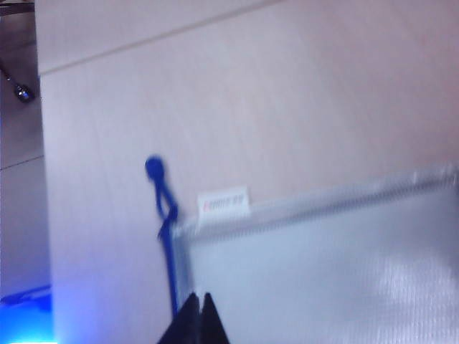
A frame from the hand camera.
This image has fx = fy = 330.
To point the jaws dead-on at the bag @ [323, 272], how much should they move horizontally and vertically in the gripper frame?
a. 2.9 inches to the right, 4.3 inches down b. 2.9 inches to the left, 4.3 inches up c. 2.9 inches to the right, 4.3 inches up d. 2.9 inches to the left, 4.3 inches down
a

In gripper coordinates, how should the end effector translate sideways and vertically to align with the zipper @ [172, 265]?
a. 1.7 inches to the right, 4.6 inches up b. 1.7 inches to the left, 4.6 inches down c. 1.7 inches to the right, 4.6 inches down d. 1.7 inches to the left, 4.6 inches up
b

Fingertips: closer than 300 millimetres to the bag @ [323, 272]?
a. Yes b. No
a

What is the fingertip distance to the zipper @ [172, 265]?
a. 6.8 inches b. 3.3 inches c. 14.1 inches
a

